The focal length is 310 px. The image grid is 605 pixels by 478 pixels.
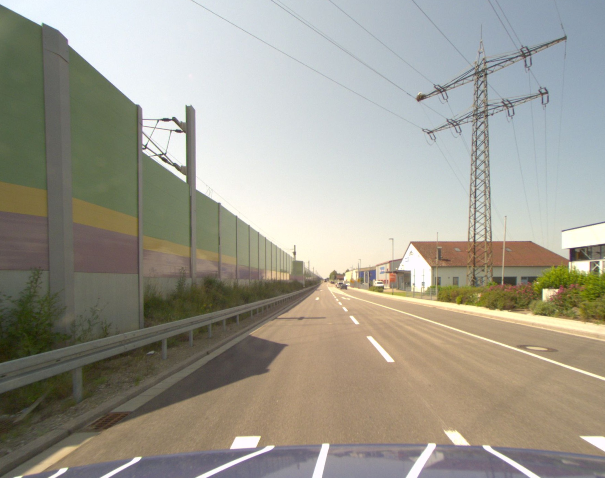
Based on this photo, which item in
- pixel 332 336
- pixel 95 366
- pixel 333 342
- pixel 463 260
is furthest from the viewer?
pixel 463 260

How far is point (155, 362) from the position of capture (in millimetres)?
6860

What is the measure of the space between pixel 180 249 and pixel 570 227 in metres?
39.8

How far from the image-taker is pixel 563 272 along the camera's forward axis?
48.1 ft

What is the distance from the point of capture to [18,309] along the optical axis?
5.83 meters

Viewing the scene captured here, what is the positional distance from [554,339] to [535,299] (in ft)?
29.6

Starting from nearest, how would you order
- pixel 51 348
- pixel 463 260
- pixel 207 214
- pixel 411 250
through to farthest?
pixel 51 348 < pixel 207 214 < pixel 463 260 < pixel 411 250

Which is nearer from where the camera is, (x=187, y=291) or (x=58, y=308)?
(x=58, y=308)

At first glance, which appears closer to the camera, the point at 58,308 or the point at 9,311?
the point at 9,311

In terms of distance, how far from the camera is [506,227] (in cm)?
2146

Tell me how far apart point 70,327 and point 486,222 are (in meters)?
40.3

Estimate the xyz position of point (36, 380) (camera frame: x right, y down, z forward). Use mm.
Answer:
(-3100, 1662, 3712)

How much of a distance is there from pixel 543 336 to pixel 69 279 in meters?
13.1

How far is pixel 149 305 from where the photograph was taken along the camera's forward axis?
34.1 feet

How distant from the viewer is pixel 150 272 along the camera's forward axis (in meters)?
12.2

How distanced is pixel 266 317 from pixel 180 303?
180 inches

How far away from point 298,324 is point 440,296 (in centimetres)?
1739

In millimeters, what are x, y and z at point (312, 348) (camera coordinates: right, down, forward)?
(291, 2891, 7978)

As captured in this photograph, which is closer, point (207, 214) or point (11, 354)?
point (11, 354)

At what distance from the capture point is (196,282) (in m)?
15.7

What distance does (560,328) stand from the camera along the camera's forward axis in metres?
10.3

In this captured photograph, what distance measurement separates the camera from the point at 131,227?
877cm

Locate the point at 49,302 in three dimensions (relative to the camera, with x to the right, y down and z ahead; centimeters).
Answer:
(-454, 118, 593)
